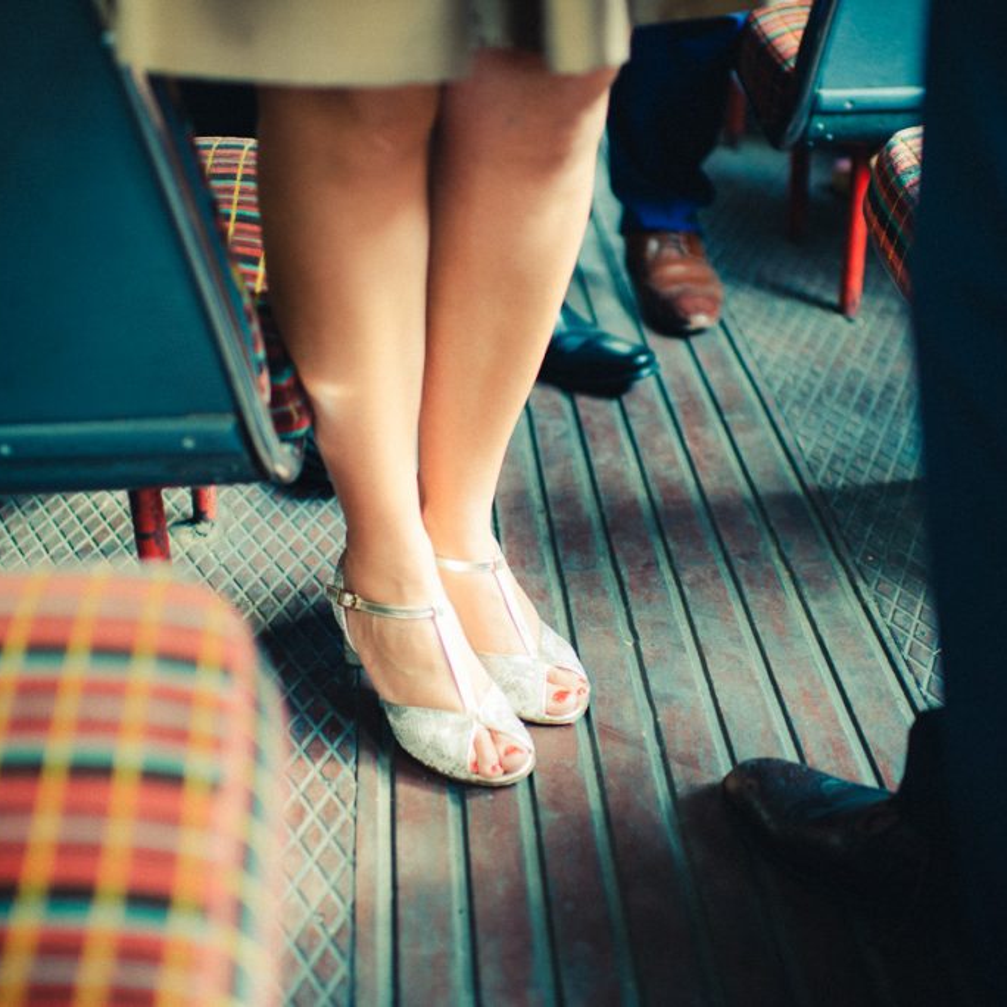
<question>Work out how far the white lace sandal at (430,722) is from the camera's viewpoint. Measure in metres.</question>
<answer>About 1.06 metres</answer>
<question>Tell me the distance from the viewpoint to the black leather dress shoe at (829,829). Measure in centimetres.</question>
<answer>About 98 centimetres</answer>
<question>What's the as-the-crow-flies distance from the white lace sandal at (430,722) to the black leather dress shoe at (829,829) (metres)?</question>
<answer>About 0.26 metres</answer>
